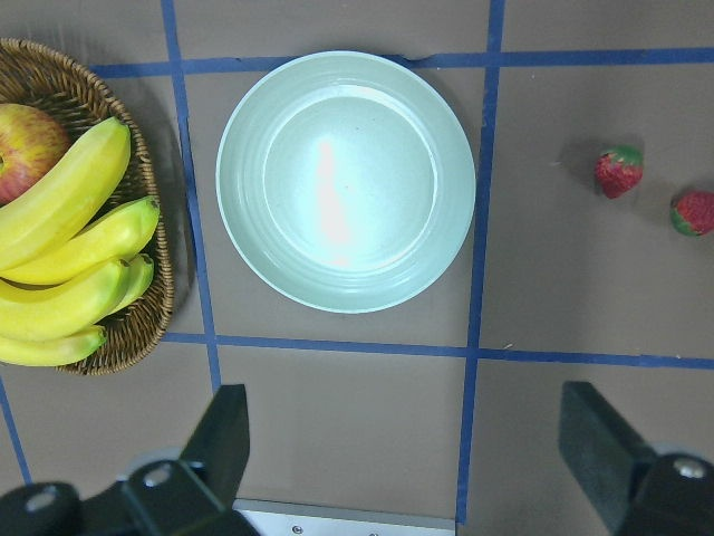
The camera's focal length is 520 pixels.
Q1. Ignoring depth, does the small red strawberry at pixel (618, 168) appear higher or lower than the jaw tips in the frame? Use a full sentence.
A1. The small red strawberry at pixel (618, 168) is higher in the frame.

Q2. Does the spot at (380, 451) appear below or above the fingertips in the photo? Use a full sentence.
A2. The spot at (380, 451) appears below the fingertips in the photo.

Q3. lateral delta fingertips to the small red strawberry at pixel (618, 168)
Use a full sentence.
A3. The horizontal offset in the image from the tool tip to the small red strawberry at pixel (618, 168) is 0.158 metres to the right.

